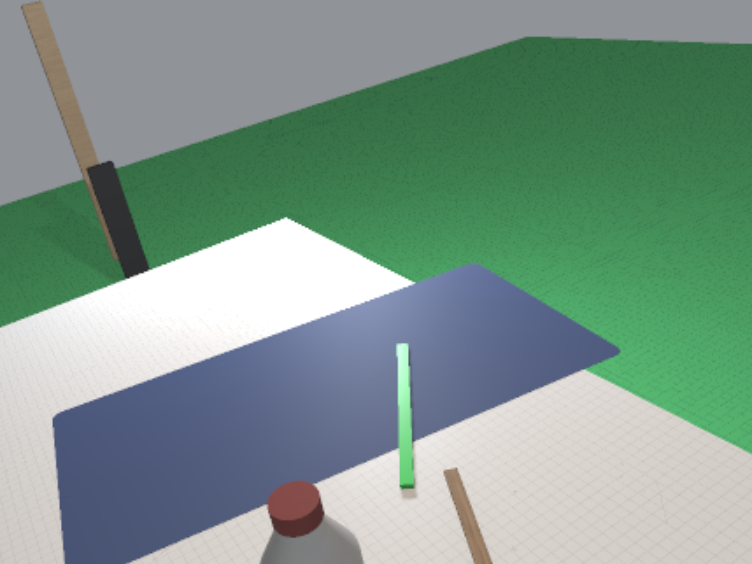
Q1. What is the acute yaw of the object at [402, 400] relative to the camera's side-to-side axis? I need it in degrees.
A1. 89 deg

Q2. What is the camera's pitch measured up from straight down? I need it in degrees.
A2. 63 deg

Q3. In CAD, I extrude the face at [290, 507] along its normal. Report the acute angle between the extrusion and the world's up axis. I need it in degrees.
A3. 0 deg

